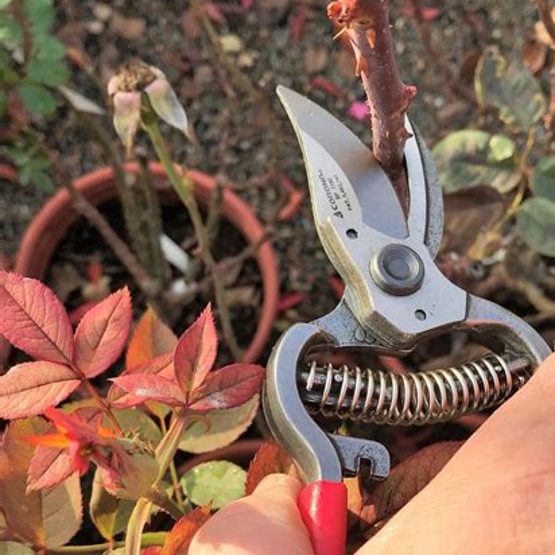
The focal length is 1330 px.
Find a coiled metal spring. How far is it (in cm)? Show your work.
Pixel: (411, 391)
Edge pixels: (303, 399), (527, 377)
Apparent size = √((527 − 303)² + (399 − 377)²) = 225 px
True size ≈ 7.3 cm
Depth = focal length × true size ÷ apparent size = 1330 × 7.3 ÷ 225 = 43.2 cm
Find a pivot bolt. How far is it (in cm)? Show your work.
Pixel: (398, 270)
Edge pixels: (376, 253), (419, 286)
Apparent size = √((419 − 376)² + (286 − 253)²) = 54 px
True size ≈ 1.8 cm
Depth = focal length × true size ÷ apparent size = 1330 × 1.8 ÷ 54 = 44.3 cm
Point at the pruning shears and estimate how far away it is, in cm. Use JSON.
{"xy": [377, 321], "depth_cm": 45.0}
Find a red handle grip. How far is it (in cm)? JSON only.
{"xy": [325, 521], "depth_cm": 41.2}
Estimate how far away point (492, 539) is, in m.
0.373
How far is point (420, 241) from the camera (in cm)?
46.5
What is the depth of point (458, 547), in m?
0.374
